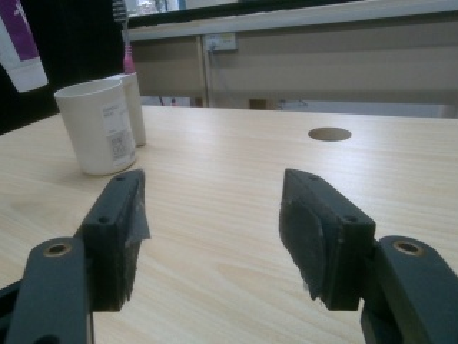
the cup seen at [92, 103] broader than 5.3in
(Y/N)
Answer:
N
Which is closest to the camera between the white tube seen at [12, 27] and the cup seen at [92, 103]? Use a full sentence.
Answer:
Of the cup seen at [92, 103] and the white tube seen at [12, 27], the one nearer the lens is the white tube.
